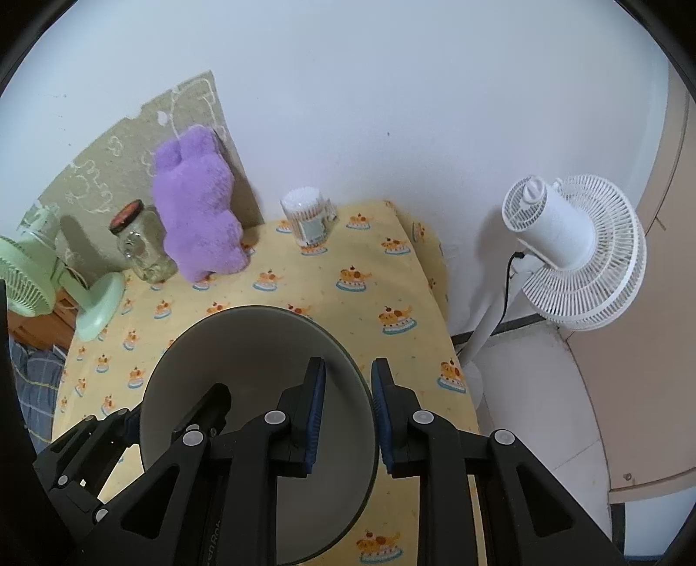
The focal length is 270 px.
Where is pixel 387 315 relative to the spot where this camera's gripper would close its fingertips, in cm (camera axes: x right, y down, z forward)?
(4.5, -1.7, 16.4)

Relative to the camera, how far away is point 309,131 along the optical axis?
330 mm

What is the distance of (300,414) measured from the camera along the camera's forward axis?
7.8 cm

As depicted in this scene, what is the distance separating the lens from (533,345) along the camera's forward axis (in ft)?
3.047

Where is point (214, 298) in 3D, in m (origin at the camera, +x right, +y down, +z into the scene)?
(-0.185, 0.000, 0.347)

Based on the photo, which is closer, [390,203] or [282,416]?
[282,416]

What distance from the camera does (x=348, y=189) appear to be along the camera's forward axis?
41.6 centimetres

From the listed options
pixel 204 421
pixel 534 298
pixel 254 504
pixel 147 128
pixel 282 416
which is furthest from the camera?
pixel 534 298

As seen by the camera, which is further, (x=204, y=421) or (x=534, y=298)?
(x=534, y=298)

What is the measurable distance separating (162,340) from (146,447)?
10.62 inches

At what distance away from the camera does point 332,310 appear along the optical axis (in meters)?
0.308

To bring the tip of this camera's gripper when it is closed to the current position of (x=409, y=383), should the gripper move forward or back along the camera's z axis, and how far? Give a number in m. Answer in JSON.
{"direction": "forward", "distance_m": 0.116}

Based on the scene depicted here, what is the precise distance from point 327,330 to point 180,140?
1.108ft

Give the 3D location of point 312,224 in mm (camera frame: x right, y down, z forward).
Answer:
(-45, -99, 350)

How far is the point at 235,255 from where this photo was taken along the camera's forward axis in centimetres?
35.1

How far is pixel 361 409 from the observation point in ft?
0.311

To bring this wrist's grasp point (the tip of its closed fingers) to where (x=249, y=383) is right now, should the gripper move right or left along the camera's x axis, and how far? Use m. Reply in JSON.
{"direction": "left", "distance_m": 0.054}

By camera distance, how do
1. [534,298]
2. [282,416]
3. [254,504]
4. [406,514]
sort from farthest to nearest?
[534,298]
[406,514]
[282,416]
[254,504]

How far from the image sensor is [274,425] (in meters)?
0.072

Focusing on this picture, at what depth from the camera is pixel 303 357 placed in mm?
123

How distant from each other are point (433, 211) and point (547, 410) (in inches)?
36.03

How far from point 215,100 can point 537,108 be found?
0.522 m

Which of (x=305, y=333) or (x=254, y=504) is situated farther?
(x=305, y=333)

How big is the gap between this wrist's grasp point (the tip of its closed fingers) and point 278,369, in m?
0.036

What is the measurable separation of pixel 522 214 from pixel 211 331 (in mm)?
393

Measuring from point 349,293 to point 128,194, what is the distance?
42.9 centimetres

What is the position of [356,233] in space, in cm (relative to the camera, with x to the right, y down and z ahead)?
(1.5, -9.5, 38.3)
